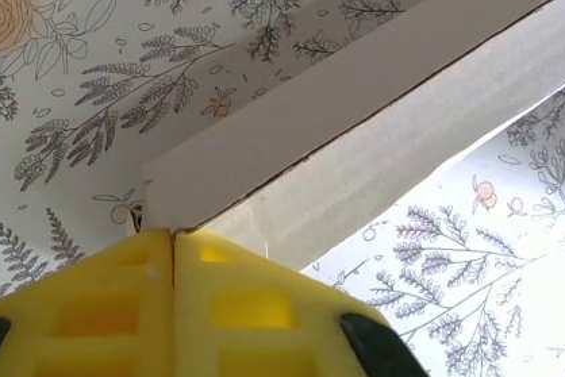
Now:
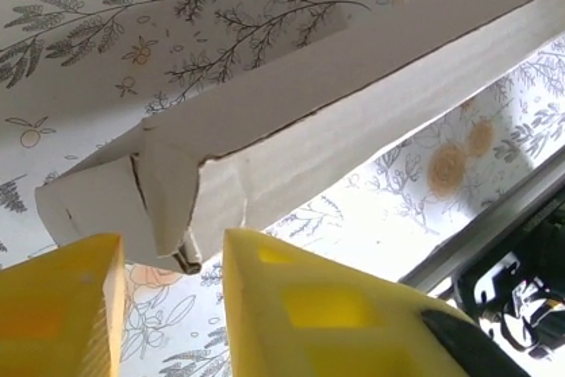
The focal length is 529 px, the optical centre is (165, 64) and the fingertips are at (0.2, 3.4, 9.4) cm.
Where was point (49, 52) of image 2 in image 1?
[124, 121]
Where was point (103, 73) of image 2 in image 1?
[184, 133]
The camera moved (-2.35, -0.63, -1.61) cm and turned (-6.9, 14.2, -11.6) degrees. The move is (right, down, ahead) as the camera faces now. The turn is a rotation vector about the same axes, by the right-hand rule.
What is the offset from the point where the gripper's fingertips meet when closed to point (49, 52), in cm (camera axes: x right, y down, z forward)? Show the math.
Same point in image 1: (124, 121)
Lens distortion: small
Without the rotation = (124, 121) rotated by (6.9, -14.2, 11.6) degrees = (-17, 35)
Parallax in x = -17 - 49 = -66 px
Pixels from centre = -17 - 165 = -182 px
Depth = (focal length × move right - pixels from centre × move ahead) / parallax = (529 × (-2.35) - (-182) × (-1.61)) / (-66) = (-1243.15 - 293.02) / (-66) = -1536.17 / (-66) = 23.3 cm
Right of the camera = (x - centre x) × depth / focal length = (49 - 165) × 23.3 / 529 = -5.1 cm
Down from the camera = (y - centre y) × depth / focal length = (52 - 64) × 23.3 / 529 = -0.5 cm
Offset = (right, down, depth) - fingertips = (-5.1, -0.5, 23.3) - (0.2, 3.4, 9.4) = (-5.3, -3.9, 13.9) cm
Would closing now pinch that exact spot? no
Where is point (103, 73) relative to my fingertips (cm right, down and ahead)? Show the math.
Same point in image 1: (184, 133)
Lens distortion: small
Without the rotation = (184, 133) rotated by (6.9, -14.2, 11.6) degrees = (44, 59)
Parallax in x = 44 - 103 = -59 px
Pixels from centre = 44 - 165 = -121 px
Depth = (focal length × move right - pixels from centre × move ahead) / parallax = (529 × (-2.35) - (-121) × (-1.61)) / (-59) = (-1243.15 - 194.81) / (-59) = -1437.96 / (-59) = 24.4 cm
Right of the camera = (x - centre x) × depth / focal length = (103 - 165) × 24.4 / 529 = -2.9 cm
Down from the camera = (y - centre y) × depth / focal length = (73 - 64) × 24.4 / 529 = 0.4 cm
Offset = (right, down, depth) - fingertips = (-2.9, 0.4, 24.4) - (0.2, 3.4, 9.4) = (-3.1, -3.0, 15.0) cm
Would closing now pinch that exact spot? no
